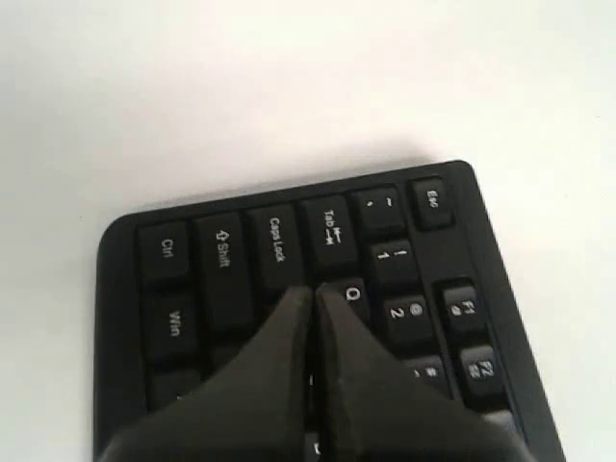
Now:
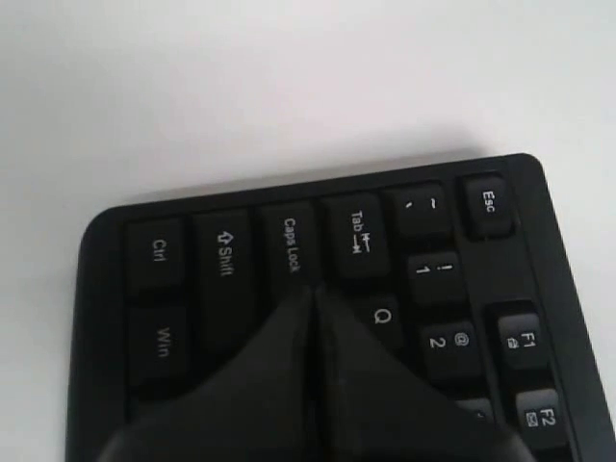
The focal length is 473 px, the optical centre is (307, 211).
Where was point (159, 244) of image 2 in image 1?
[167, 243]
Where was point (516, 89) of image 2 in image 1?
[455, 109]
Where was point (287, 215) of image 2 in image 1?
[272, 215]
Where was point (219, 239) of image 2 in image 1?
[217, 237]
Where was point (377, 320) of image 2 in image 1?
[349, 298]
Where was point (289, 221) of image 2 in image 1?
[274, 220]
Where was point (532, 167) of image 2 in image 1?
[466, 171]
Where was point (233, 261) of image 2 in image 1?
[229, 254]
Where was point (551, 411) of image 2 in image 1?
[488, 363]
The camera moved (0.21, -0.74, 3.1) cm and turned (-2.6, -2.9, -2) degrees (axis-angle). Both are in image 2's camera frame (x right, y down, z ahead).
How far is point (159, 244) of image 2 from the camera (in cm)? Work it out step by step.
Same point in image 1: (167, 243)
Lens distortion: small
With the camera's turn undone = (167, 243) rotated by (2.6, 2.9, 2) degrees = (192, 217)
Shift in x = 192 − 159 = 33 px
Pixels from centre = 192 − 307 = -115 px
Depth = (focal length × move right − pixels from centre × move ahead) ÷ shift = (473 × 0.21 − (-115) × 3.1) ÷ 33 = (99.33 − (-356.5)) ÷ 33 = 455.83 ÷ 33 = 13.8 cm
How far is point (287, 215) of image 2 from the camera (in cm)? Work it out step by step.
Same point in image 1: (272, 215)
Lens distortion: small
With the camera's turn undone = (272, 215) rotated by (2.6, 2.9, 2) degrees = (296, 193)
Shift in y = 193 − 215 = -22 px
Pixels from centre = 193 − 211 = -18 px
Depth = (focal length × move down − pixels from centre × move ahead) ÷ shift = (473 × (-0.74) − (-18) × 3.1) ÷ (-22) = (-350.02 − (-55.8)) ÷ (-22) = -294.22 ÷ (-22) = 13.4 cm
